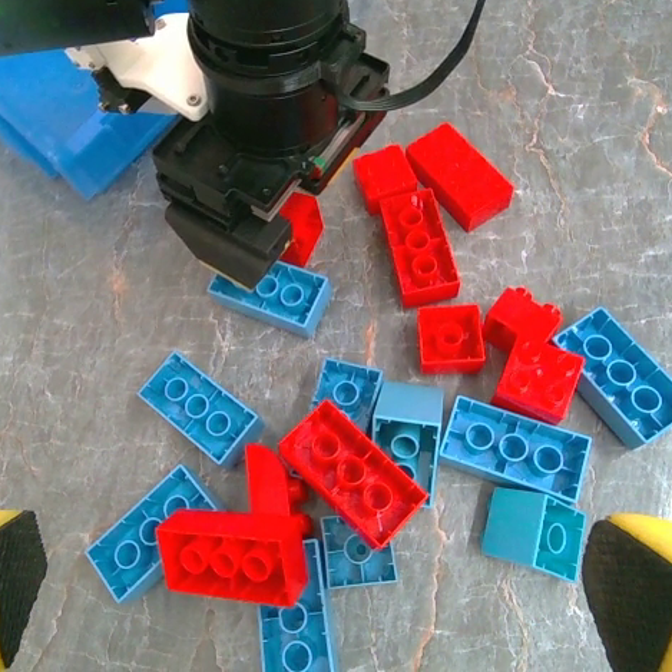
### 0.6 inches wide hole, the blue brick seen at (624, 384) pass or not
No

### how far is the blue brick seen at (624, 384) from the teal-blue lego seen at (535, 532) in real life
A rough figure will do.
Roughly 3 inches.

